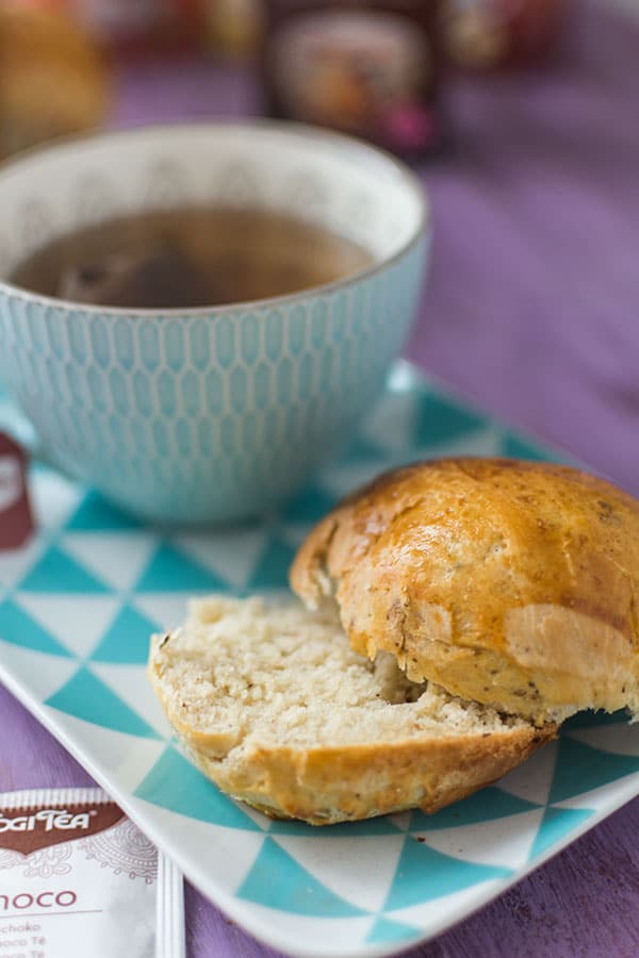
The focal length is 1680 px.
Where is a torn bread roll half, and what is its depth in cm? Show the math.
Location: (322, 719)
Endpoints: (149, 664), (504, 773)
Apparent size = sqrt((504 - 149)^2 + (773 - 664)^2) = 371 px
Actual size ≈ 7.8 cm
Distance from the camera = focal length * actual size / apparent size = 1680 * 7.8 / 371 = 35.3 cm
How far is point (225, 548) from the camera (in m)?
0.451
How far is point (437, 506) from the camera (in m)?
0.376
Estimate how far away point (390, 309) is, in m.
0.432
